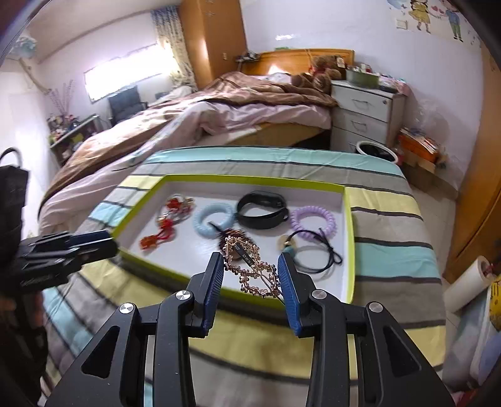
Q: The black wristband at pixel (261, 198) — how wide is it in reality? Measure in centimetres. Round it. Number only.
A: 7
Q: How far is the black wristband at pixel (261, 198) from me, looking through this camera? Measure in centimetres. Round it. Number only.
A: 25
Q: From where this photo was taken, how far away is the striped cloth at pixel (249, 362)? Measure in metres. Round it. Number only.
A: 0.12
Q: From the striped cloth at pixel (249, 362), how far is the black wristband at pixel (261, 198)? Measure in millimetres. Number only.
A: 190
